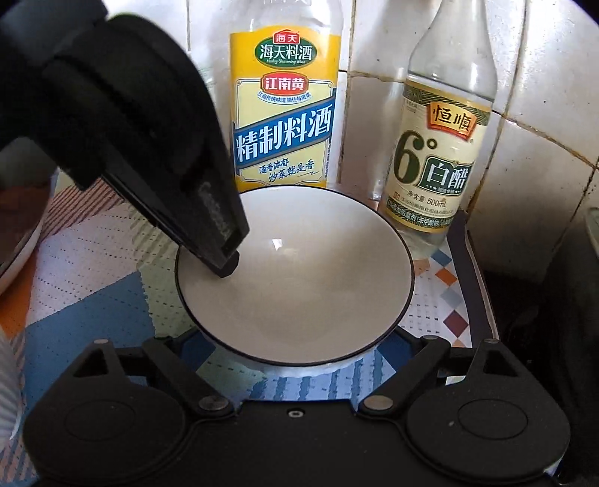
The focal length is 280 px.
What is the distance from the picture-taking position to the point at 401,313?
103mm

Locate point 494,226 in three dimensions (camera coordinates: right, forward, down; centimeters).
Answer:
(22.2, 25.3, -3.7)

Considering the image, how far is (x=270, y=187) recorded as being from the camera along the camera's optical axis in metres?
0.160

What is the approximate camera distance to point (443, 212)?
0.182 meters

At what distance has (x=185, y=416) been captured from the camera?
5.1 cm

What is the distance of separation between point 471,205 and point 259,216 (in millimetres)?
225

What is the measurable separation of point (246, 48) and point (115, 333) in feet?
0.672

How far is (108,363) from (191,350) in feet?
0.130

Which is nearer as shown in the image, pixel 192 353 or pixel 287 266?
pixel 192 353

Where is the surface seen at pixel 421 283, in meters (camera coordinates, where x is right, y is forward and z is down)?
(0.098, 0.202, 0.018)

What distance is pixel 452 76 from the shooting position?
12.4cm

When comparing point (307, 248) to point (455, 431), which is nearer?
point (455, 431)

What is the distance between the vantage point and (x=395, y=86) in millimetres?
193

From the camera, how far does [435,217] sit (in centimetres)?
18.6

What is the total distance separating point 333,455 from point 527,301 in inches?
13.34

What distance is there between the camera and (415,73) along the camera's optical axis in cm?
13.9

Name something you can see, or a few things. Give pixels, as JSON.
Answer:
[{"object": "ribbed white dish", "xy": [8, 386]}]

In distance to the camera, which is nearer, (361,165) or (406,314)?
(406,314)
